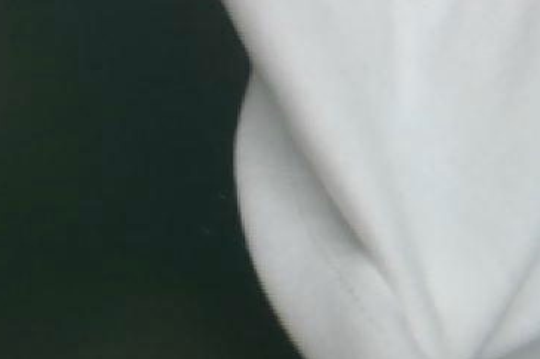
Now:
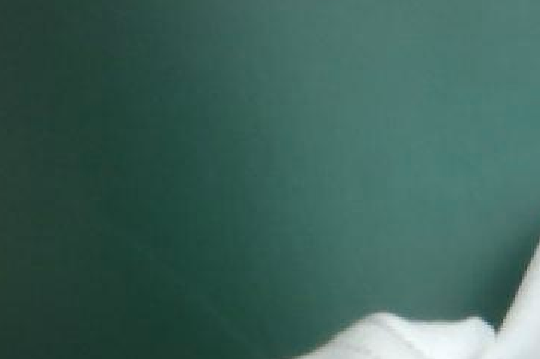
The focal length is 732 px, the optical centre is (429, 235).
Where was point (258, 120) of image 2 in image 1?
out of view
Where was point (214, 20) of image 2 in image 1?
out of view
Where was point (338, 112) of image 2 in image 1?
out of view
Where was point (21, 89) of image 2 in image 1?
out of view
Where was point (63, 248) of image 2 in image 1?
out of view
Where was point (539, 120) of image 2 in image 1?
out of view
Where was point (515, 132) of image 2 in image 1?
out of view
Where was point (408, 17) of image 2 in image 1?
out of view
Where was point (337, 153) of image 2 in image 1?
out of view
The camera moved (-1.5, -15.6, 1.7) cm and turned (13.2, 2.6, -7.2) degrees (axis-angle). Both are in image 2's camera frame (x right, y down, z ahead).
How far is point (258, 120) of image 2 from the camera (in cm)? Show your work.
In image 1: out of view, so can't triangulate
Depth ≈ 29.8 cm
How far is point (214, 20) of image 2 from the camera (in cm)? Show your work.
In image 1: out of view, so can't triangulate
Depth ≈ 30.8 cm
